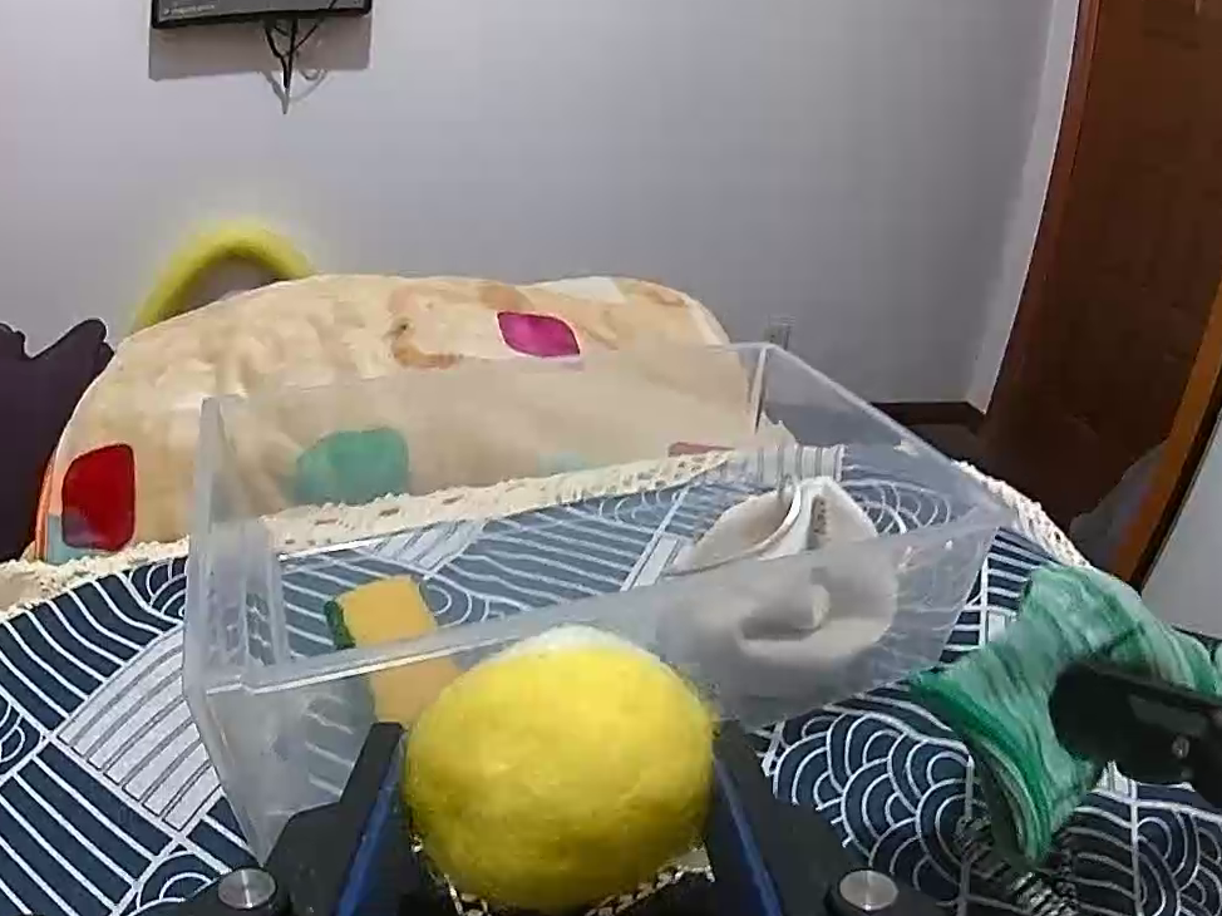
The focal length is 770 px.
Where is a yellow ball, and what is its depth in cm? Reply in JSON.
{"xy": [562, 766], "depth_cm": 10.0}
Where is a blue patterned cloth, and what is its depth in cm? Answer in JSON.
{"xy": [40, 771], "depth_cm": 21.0}
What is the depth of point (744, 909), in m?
0.086
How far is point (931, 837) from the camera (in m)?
0.209
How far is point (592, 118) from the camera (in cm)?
140.0
